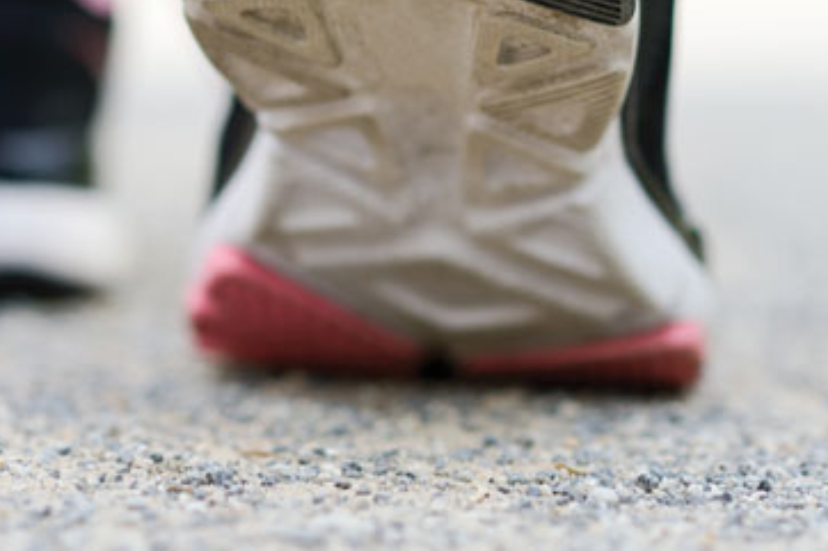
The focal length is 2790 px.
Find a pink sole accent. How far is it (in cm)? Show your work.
Position in the image: (362, 346)
Endpoints: (188, 309), (696, 373)
Apparent size = √((696 - 188)² + (373 - 309)²) = 512 px
Physical size ≈ 9.5 cm
Distance = focal length · physical size / apparent size = 2790 · 9.5 / 512 = 51.8 cm
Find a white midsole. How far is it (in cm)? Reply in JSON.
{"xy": [438, 99], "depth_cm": 47.0}
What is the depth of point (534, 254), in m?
0.492
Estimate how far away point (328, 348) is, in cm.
52.2
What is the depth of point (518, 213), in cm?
48.6
